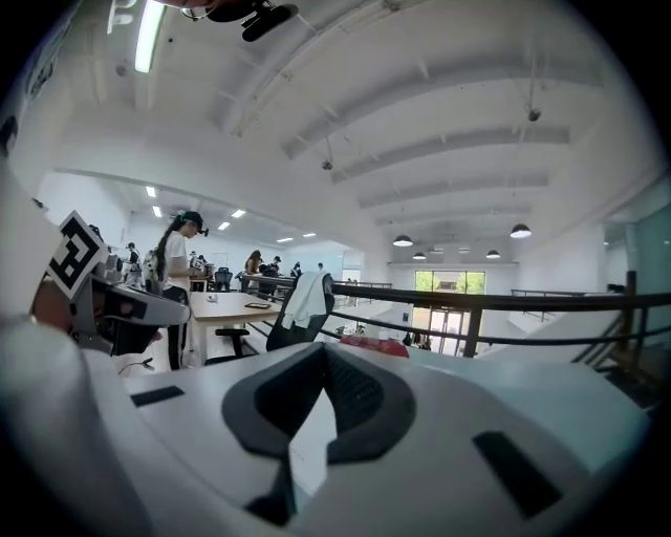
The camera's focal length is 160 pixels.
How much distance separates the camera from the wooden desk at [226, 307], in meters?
I'd estimate 1.17m.
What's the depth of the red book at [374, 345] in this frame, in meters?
Looks like 0.59m.
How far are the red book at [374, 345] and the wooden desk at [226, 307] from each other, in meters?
They're about 1.18m apart.
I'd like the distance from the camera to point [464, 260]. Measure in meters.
About 4.95m from the camera.
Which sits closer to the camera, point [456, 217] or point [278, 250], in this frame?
Point [456, 217] is nearer.
